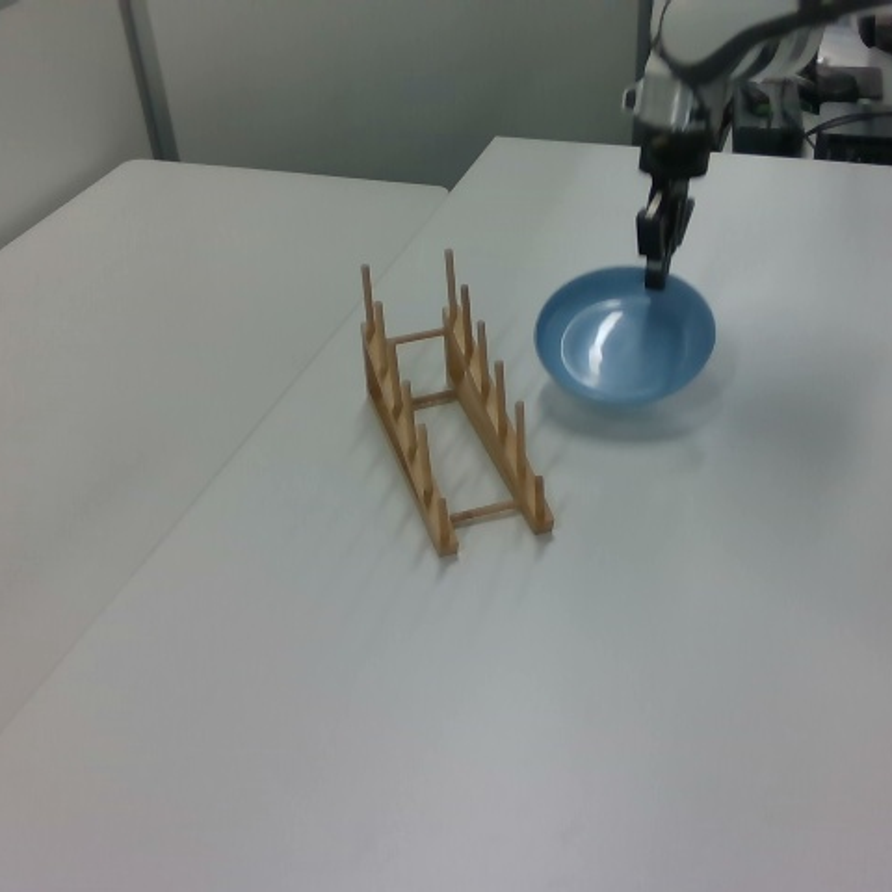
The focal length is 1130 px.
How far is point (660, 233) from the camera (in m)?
1.232
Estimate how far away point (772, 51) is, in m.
1.077
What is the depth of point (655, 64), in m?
1.193
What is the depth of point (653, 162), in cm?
122.6
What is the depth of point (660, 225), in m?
1.225
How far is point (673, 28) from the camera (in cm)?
106.1
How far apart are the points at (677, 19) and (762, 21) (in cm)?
8.2
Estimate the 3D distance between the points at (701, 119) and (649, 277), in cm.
18.4
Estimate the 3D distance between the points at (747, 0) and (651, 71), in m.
0.190
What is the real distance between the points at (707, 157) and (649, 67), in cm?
11.4
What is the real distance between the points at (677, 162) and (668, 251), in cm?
10.3
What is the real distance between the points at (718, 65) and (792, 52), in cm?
10.0
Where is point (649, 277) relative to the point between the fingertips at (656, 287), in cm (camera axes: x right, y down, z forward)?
-1.2, -0.8, -1.7
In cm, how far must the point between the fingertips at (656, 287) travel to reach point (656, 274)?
2.6
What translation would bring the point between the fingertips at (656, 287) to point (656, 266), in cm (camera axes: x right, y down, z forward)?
-0.5, -2.0, -2.6
